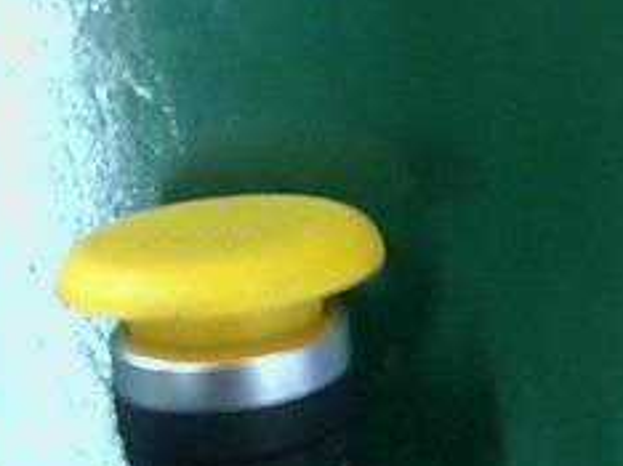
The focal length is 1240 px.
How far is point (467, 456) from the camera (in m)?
0.167
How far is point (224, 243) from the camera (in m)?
0.151
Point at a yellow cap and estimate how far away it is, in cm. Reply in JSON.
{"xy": [227, 278], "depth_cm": 14.5}
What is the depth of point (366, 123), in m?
0.165
